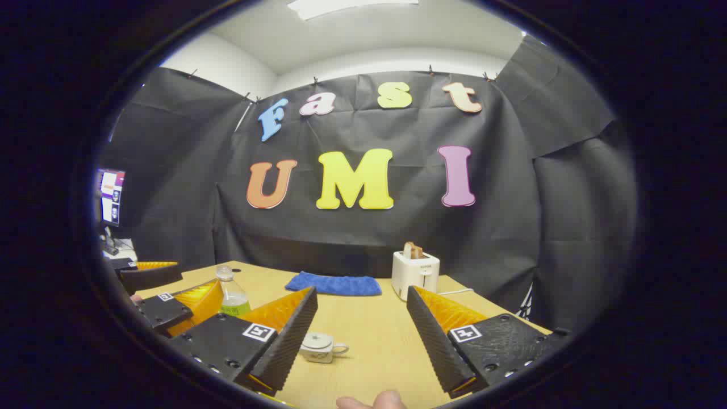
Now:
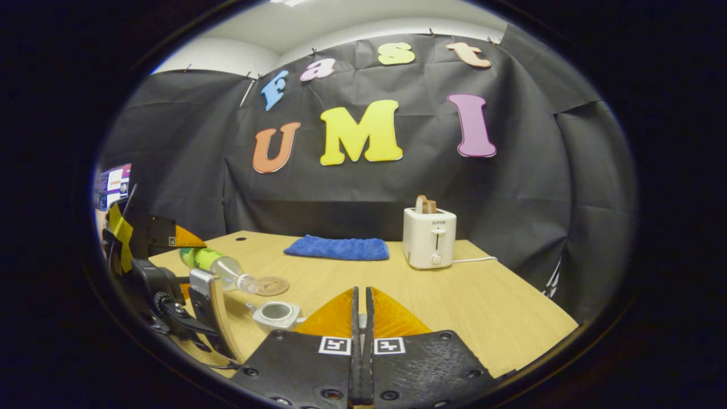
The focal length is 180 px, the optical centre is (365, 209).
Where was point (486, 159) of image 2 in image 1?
[466, 207]
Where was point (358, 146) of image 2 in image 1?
[353, 193]
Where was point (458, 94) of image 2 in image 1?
[447, 146]
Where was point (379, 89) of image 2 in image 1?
[375, 135]
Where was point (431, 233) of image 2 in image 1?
[420, 274]
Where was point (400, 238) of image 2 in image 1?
[389, 276]
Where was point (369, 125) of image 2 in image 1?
[364, 174]
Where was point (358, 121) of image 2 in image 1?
[354, 169]
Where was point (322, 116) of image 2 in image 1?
[320, 158]
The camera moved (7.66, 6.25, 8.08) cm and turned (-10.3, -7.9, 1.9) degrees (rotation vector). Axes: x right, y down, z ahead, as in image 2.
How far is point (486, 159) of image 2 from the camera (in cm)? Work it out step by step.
Same point in image 1: (466, 207)
Lens distortion: too large to triangulate
Depth ≈ 51.6 cm
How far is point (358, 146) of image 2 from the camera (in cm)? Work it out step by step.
Same point in image 1: (353, 193)
Lens distortion: too large to triangulate
Depth ≈ 68.9 cm
